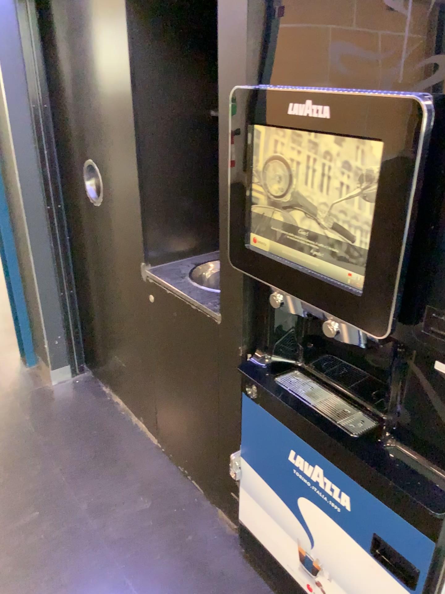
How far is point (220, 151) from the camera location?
141 centimetres

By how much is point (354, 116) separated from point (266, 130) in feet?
0.91

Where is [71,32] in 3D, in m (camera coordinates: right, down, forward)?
(-0.58, -1.00, 1.92)

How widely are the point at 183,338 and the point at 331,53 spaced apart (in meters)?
1.14

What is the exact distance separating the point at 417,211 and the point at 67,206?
1.92 meters

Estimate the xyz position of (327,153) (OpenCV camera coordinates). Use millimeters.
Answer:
(201, -262, 942)

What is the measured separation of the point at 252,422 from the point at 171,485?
0.72 m

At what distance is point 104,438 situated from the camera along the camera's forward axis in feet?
7.39

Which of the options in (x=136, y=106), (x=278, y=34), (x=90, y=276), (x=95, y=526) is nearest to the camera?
(x=278, y=34)

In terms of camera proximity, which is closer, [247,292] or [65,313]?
[247,292]

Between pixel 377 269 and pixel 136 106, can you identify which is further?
pixel 136 106

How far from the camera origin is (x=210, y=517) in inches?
73.2

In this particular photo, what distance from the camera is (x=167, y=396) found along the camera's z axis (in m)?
2.03

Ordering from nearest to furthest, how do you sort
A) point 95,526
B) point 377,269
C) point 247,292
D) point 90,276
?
point 377,269
point 247,292
point 95,526
point 90,276

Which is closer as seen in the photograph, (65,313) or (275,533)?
(275,533)

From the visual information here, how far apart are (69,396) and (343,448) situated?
5.84 ft

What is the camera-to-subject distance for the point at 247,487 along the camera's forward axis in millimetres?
1596

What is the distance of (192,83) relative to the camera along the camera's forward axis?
1.76 meters

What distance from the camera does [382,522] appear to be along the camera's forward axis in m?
1.11

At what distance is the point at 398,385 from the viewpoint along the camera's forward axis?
40.6 inches

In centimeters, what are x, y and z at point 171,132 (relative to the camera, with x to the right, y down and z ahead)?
(-18, -57, 177)

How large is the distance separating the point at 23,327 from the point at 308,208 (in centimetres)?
223

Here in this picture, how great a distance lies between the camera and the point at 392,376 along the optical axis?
1041 mm
